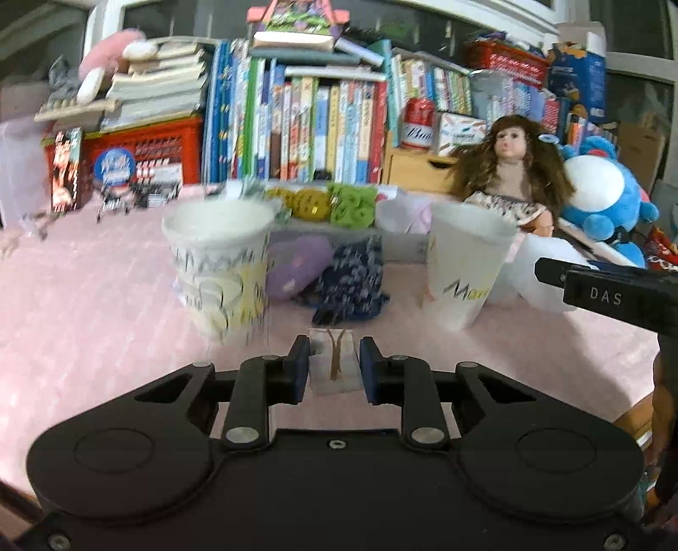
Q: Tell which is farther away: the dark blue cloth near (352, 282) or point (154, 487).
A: It would be the dark blue cloth near (352, 282).
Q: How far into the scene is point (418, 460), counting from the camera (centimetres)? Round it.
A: It's roughly 5 cm from the lens.
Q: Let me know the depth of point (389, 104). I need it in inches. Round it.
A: It's roughly 23 in from the lens.
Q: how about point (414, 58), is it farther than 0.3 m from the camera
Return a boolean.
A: true
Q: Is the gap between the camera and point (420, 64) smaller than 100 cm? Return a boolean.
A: true
